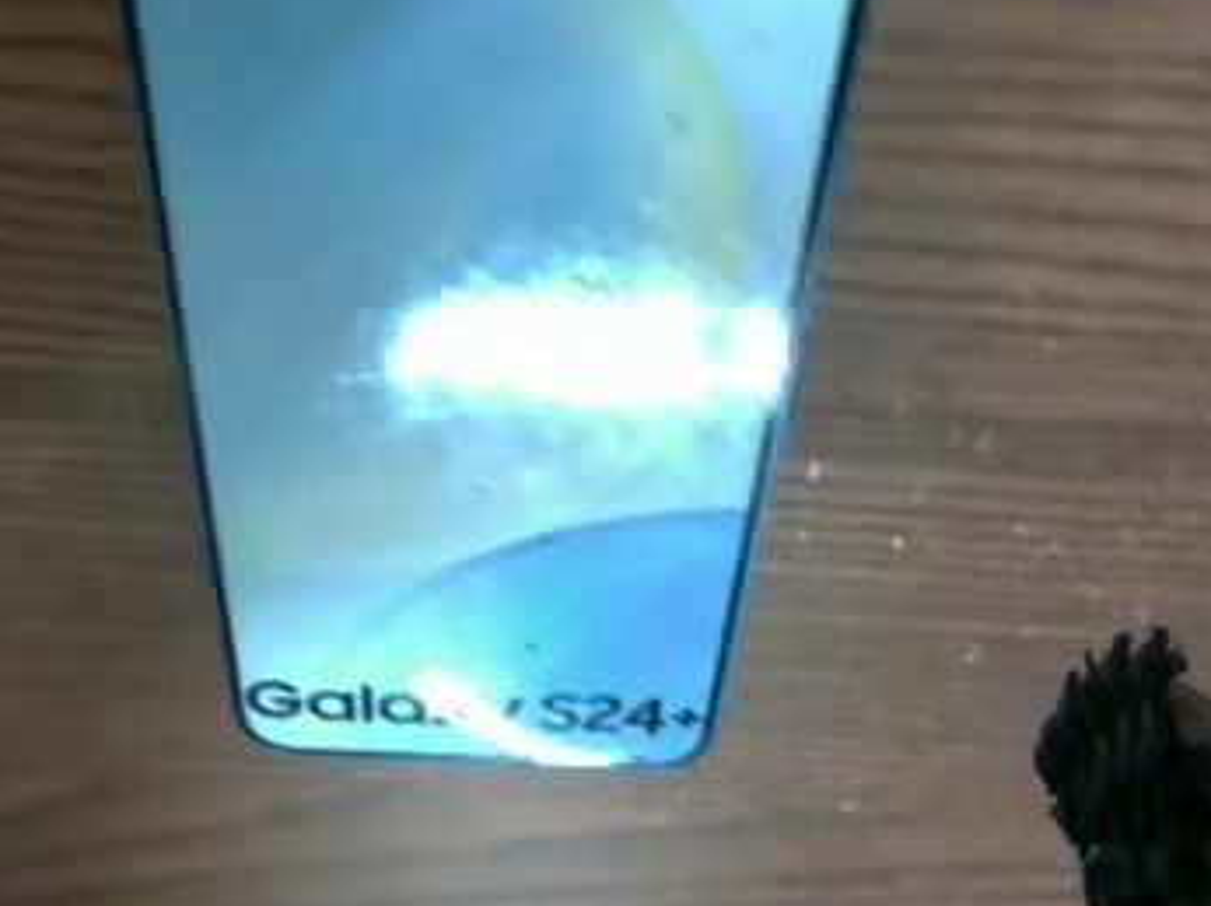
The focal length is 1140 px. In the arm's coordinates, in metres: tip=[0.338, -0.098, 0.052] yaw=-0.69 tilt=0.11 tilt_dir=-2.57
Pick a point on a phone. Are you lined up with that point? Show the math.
Phone: pixel (477, 222)
Spot straight below the gripper: (452, 383)
Error right in the image ≈ 0.003 m
Error up in the image ≈ 0.022 m
Image right, in the arm's axes = (cos(yaw), sin(yaw)) = (cos(-0.69), sin(-0.69)) = (0.771, -0.637)
Image up, in the arm's axes = (-sin(yaw), cos(yaw)) = (0.637, 0.771)
Move = error right * image right + error up * image up = 0.003 * (0.771, -0.637) + 0.022 * (0.637, 0.771) = (0.016, 0.015) m
Goal = tip + move = (0.338, -0.098) + (0.016, 0.015) = (0.354, -0.083) m
Distance to move = sqrt(0.016^2 + 0.015^2) = 0.022 m
Lined up (within 0.02 m)? 0.022 >= 0.02, so no
